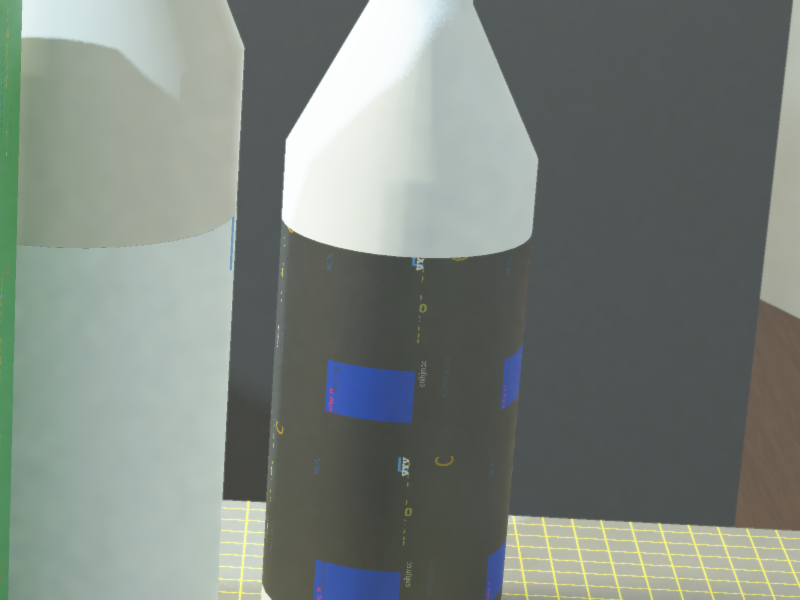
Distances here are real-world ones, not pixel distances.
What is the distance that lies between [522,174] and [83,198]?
0.544 ft

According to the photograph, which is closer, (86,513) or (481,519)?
(86,513)

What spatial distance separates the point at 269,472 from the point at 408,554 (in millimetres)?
48

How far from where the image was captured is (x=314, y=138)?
26.18 inches

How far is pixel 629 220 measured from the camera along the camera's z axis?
3.671 feet

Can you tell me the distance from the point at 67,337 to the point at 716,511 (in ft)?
2.163

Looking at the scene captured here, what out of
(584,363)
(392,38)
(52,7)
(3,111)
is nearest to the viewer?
(3,111)

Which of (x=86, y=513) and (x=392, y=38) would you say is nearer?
(x=86, y=513)

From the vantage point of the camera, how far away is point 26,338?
0.540 meters

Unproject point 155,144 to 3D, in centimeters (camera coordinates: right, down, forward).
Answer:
(-5.0, -3.2, 53.6)

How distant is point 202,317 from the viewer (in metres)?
0.559

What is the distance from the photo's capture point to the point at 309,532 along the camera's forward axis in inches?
27.03

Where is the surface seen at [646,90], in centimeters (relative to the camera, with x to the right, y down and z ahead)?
(10.5, -8.9, 110.2)

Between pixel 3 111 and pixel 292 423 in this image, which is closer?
pixel 3 111

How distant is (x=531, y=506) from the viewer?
3.796 ft

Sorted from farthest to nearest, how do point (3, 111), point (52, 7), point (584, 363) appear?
point (584, 363)
point (52, 7)
point (3, 111)

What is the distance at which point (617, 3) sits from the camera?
3.580 ft

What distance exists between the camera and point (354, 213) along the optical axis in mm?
657

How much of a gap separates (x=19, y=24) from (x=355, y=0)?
588 mm

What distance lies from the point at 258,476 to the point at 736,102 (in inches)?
10.47

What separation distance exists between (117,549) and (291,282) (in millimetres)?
136

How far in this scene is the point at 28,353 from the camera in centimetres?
54.1

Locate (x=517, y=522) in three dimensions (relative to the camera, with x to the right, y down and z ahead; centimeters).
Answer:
(3.7, 6.9, 81.1)
